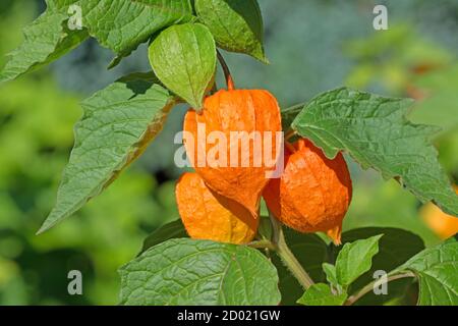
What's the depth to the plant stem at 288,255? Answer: The plant stem at 288,255 sits about 60.8 cm away.
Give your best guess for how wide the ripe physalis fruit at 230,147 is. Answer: Maybe 4.0 cm.
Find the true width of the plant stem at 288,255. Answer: Looks like 0.6 cm.
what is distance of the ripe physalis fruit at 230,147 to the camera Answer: Around 54.7 cm.
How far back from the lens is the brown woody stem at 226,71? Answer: The brown woody stem at 226,71 sits about 58.6 cm away.
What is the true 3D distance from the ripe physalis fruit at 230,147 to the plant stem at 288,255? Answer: 8.2 cm or so.
